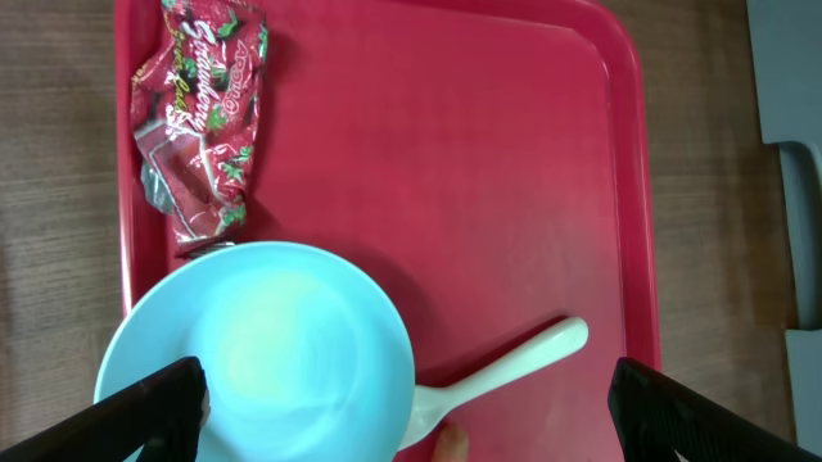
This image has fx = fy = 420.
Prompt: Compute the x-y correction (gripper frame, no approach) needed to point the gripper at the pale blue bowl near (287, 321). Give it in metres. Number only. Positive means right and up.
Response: (-0.062, -0.060)

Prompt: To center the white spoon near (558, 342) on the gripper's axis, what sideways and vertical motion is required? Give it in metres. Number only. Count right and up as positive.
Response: (+0.089, -0.099)

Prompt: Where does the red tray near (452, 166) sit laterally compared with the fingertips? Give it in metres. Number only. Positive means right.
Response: +0.025

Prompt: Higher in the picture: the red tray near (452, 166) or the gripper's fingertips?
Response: the red tray near (452, 166)

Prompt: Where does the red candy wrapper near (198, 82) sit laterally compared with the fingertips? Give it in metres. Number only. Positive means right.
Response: -0.098

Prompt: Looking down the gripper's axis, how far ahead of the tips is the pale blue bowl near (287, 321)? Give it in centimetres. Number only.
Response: 9.7

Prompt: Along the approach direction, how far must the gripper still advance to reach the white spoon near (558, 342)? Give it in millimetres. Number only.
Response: 126

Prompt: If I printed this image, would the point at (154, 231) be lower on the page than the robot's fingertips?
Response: no

